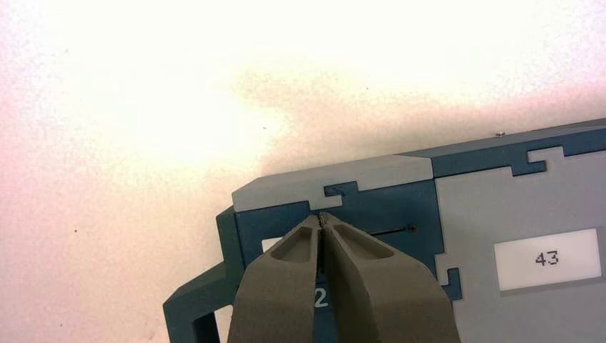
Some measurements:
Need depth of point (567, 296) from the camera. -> 15.0 cm
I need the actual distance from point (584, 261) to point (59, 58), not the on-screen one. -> 36.3 cm
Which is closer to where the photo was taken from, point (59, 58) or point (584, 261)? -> point (584, 261)
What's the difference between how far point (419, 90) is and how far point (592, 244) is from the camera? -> 7.7 cm
